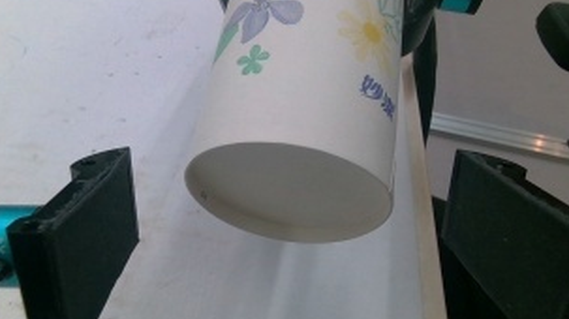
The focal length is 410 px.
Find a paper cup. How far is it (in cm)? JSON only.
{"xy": [290, 167], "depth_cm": 9.5}
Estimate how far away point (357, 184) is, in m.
0.09
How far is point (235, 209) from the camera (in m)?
0.12
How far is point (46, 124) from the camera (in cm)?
27.2
